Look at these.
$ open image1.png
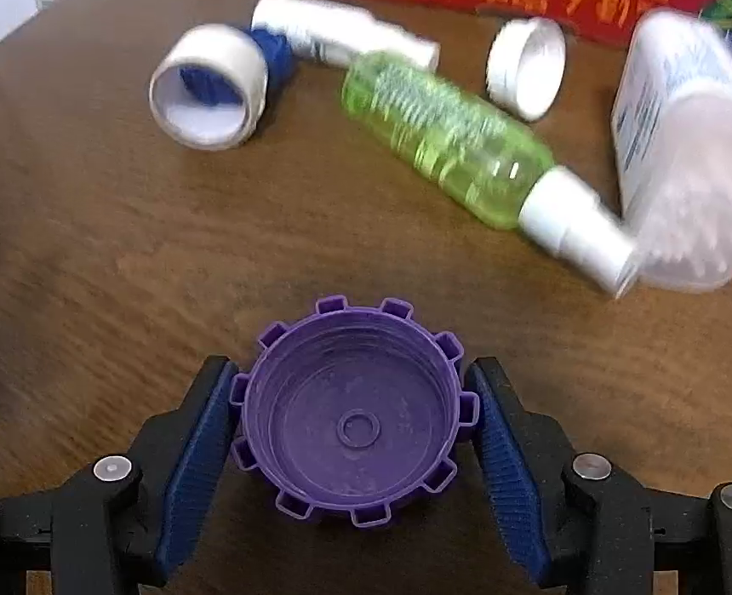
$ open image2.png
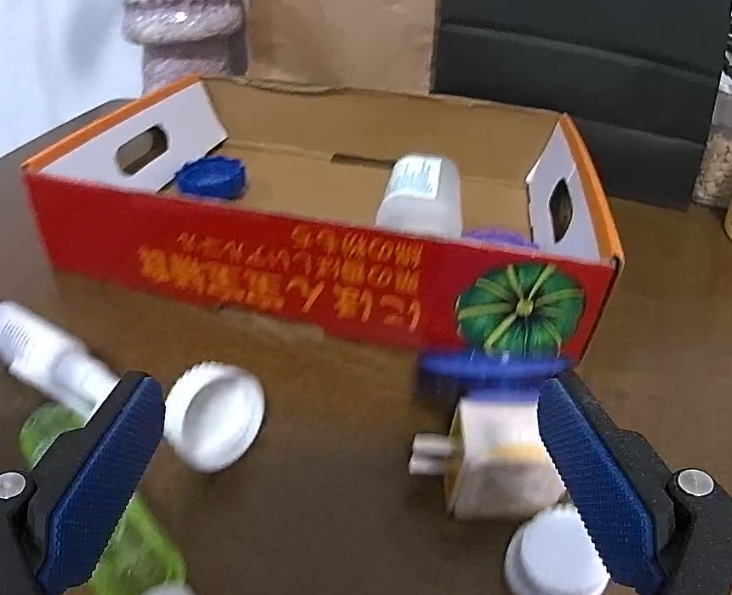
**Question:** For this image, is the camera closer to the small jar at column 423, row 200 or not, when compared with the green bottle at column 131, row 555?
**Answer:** nope

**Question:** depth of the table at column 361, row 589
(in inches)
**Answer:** 6.4

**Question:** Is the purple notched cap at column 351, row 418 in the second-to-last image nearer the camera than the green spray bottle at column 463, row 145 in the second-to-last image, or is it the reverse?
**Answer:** purple notched cap

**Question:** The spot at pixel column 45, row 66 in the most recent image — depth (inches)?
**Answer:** 24.8

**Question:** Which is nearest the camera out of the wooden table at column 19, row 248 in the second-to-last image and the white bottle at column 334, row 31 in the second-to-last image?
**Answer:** wooden table

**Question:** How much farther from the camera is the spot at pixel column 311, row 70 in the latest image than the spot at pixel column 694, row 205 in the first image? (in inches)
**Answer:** 13.7

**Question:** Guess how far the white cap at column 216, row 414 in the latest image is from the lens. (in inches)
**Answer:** 7.7

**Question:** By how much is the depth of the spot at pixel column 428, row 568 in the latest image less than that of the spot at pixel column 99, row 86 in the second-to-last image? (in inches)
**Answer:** 2.8

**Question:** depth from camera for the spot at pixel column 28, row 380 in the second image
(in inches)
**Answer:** 7.9

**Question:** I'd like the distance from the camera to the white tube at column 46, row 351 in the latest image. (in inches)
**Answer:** 8.1

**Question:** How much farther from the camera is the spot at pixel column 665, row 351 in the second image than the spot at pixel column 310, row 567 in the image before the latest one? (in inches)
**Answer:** 5.8

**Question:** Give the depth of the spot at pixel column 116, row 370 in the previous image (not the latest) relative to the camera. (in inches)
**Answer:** 5.9

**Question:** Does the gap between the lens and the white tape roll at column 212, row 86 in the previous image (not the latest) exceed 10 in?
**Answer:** nope

